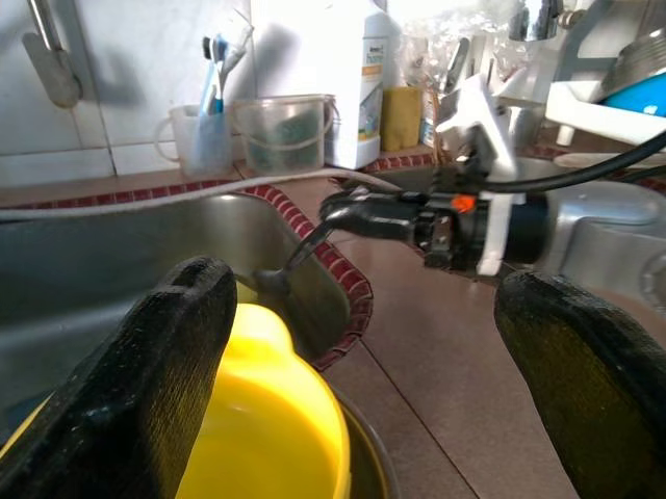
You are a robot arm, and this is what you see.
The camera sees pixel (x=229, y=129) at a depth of 518 millimeters.
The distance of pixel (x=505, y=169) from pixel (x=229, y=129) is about 390 millimeters.
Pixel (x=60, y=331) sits 482 millimeters from the camera.
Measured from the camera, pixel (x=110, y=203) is 471 millimeters away.
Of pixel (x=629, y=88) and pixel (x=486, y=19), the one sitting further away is pixel (x=629, y=88).
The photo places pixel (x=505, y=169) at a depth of 218 millimeters.
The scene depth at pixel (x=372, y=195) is 275 millimeters.
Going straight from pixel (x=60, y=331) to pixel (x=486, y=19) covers 663 millimeters.
